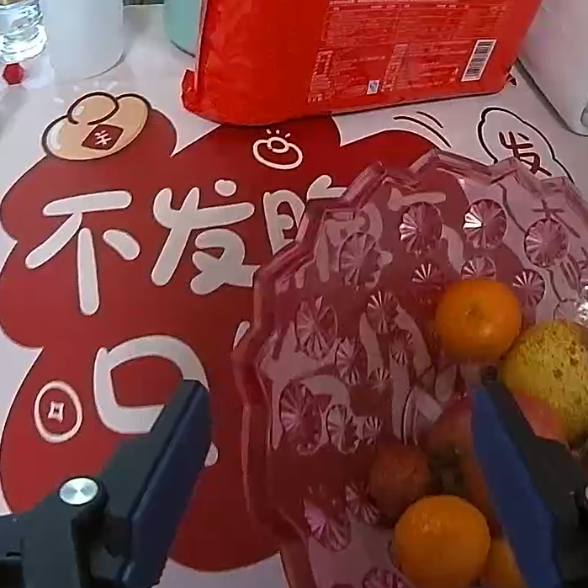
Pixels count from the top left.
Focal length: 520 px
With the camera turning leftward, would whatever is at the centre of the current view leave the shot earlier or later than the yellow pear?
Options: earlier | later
later
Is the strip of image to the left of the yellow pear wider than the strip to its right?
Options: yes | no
yes
